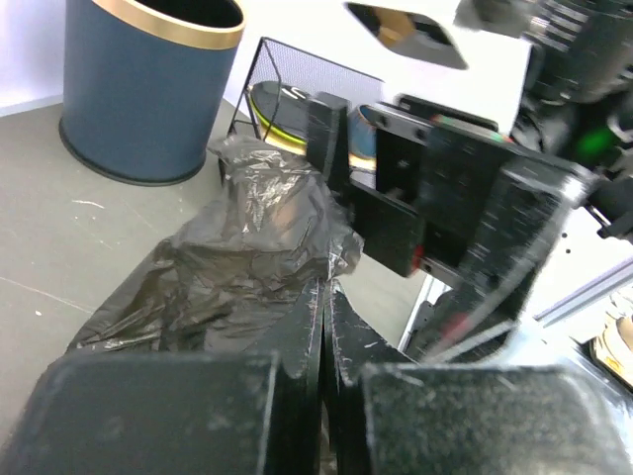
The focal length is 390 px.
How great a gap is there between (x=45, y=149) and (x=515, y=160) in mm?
662

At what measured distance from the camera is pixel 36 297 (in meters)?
0.443

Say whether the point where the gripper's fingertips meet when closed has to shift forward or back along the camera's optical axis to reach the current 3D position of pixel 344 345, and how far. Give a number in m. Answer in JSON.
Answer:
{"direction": "back", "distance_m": 0.066}

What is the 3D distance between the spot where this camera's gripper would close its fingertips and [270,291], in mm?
48

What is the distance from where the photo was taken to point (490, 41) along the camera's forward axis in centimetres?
14.0

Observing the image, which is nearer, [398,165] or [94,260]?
[398,165]

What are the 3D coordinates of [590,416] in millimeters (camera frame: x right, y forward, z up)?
(22, 31, -14)

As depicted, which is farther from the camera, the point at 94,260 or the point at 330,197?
the point at 94,260

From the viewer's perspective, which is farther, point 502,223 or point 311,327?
point 502,223

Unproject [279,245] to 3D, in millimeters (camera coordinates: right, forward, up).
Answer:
(-20, 186, -4)

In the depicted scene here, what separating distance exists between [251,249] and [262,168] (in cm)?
4.5

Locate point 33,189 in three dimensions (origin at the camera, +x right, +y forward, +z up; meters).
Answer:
(-0.397, 0.526, 0.067)

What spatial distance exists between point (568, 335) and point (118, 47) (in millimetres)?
1031

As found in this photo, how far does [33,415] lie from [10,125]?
0.726 m

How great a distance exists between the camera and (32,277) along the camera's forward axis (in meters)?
0.454

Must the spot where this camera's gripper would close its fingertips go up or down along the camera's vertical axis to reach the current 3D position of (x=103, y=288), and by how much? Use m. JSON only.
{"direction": "down", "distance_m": 0.044}

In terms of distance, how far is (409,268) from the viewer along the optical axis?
0.214 metres

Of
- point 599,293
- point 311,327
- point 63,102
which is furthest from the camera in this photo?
point 599,293

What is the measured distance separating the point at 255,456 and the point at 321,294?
9.1 cm

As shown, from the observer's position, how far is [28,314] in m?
0.428

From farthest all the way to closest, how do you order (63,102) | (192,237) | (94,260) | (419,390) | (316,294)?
(63,102), (94,260), (192,237), (316,294), (419,390)

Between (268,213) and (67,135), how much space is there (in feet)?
1.832

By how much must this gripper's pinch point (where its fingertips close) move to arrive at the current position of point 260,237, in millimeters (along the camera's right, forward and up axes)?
(-30, 38, 20)

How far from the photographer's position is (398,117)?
0.174m

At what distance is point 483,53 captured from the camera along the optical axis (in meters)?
0.145

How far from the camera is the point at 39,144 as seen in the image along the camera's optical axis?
0.576 m

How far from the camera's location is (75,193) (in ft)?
1.810
